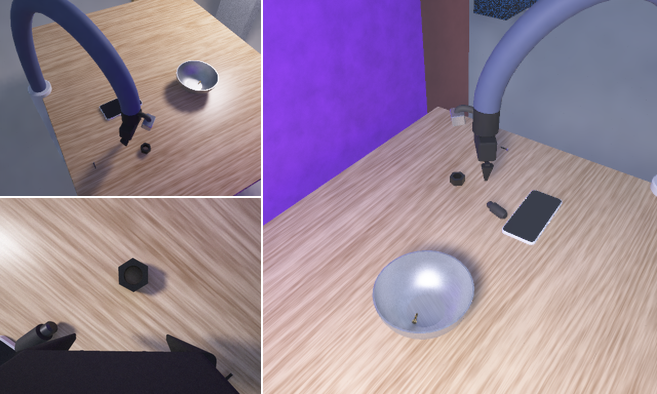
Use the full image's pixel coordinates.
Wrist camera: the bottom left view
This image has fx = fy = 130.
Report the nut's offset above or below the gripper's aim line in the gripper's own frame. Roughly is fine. That's 68 millimeters up, gripper frame.
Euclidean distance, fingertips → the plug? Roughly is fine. 100 millimeters away.
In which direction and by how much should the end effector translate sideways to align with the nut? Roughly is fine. Looks like 4 millimeters to the right.
